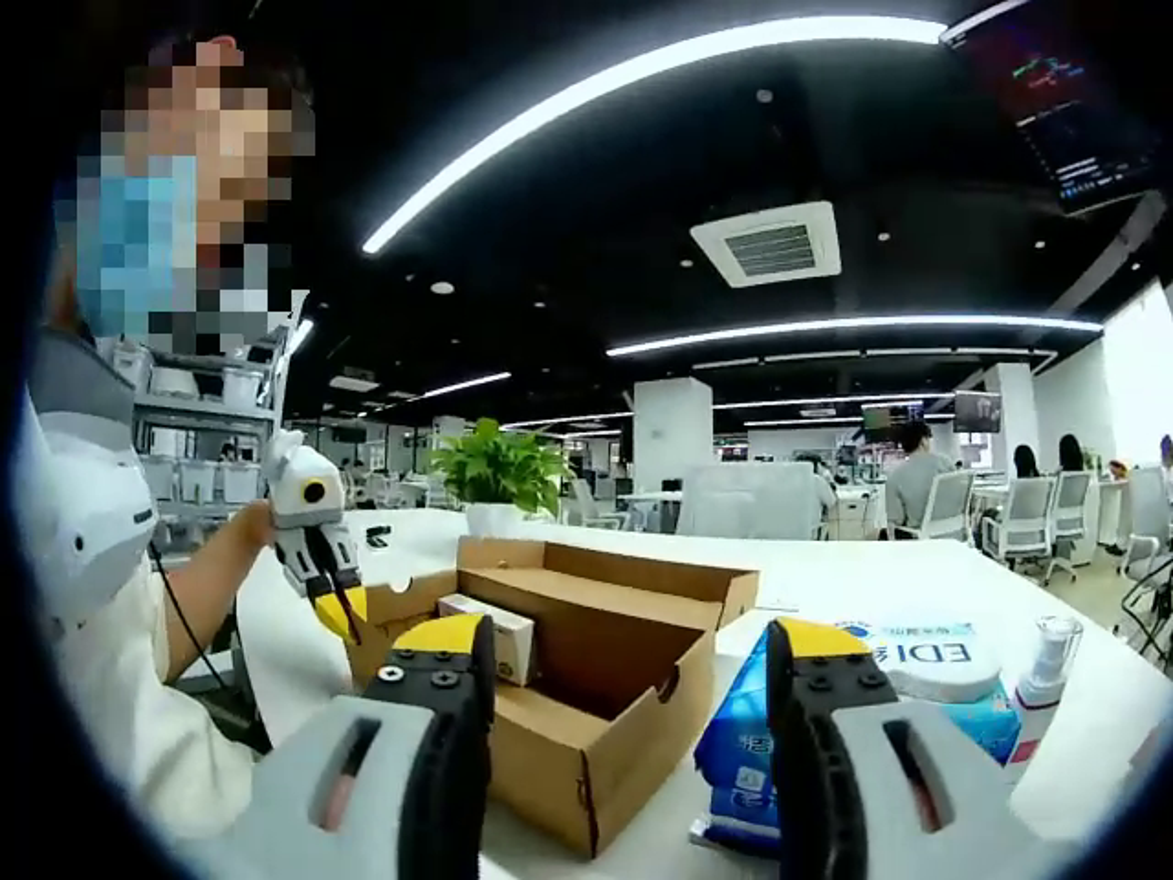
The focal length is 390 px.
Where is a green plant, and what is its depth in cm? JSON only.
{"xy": [490, 466], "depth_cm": 87.3}
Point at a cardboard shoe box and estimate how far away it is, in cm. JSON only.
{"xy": [609, 637], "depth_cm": 28.9}
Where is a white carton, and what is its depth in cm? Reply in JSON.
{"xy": [510, 627], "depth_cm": 30.6}
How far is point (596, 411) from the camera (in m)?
5.486
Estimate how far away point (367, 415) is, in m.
5.247
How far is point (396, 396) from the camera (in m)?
5.246
